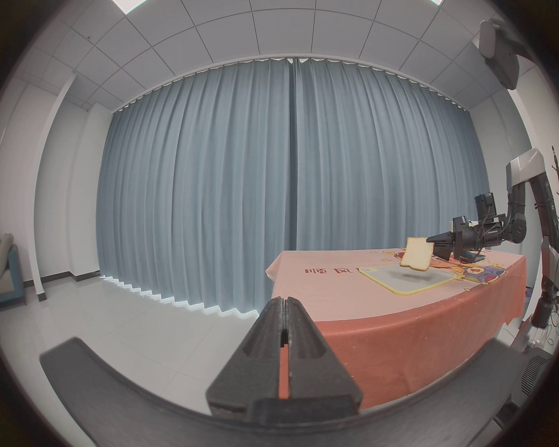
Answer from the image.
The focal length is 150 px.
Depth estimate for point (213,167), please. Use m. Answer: 1.30 meters
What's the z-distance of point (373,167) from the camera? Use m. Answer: 1.21 meters
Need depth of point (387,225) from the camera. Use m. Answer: 1.19 meters
